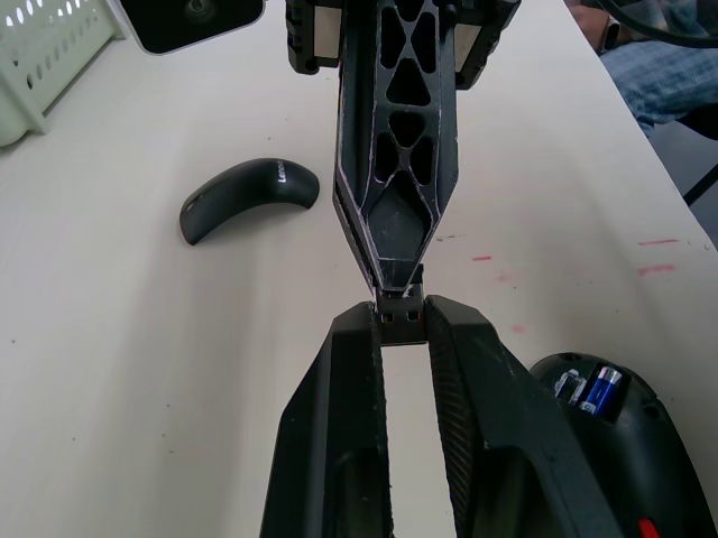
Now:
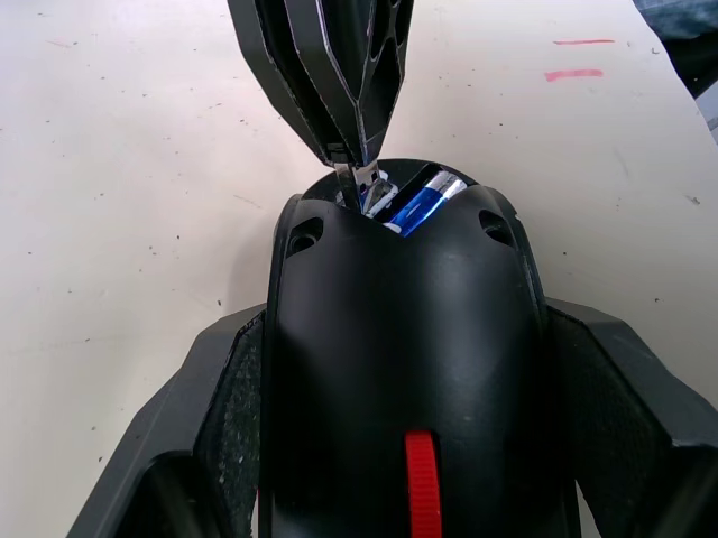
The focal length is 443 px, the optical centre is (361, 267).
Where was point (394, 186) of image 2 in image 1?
[583, 379]
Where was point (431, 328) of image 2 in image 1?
[620, 458]
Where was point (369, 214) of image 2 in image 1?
[572, 396]
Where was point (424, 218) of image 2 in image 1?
[603, 397]
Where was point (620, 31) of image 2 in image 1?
[681, 232]
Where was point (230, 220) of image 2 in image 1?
hidden
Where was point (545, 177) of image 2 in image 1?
[650, 348]
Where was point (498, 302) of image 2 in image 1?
[647, 442]
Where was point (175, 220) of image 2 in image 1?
hidden
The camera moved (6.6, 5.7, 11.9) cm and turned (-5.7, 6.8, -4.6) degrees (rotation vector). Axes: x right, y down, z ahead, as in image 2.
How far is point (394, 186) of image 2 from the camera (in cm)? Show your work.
Match in image 1: (583, 379)
Lens distortion: small
Corrected for the turn = (583, 379) rotated by (5.7, -6.8, 4.6) degrees = (510, 343)
Parallax in y = 343 - 186 = 157 px
Pixels from centre = 343 - 267 = 76 px
Depth = (focal length · move down - pixels from centre · move ahead) / parallax = (443 · 5.7 - 76 · 11.9) / 157 = (2525.1 - 904.4) / 157 = 1620.7 / 157 = 10.3 cm
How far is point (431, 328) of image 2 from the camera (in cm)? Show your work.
Match in image 1: (620, 458)
Lens distortion: small
Corrected for the turn = (620, 458) rotated by (5.7, -6.8, 4.6) degrees = (533, 415)
Parallax in x = 533 - 431 = 102 px
Pixels from centre = 533 - 361 = 172 px
Depth = (focal length · move right - pixels from centre · move ahead) / parallax = (443 · 6.6 - 172 · 11.9) / 102 = (2923.8 - 2046.8) / 102 = 877 / 102 = 8.6 cm
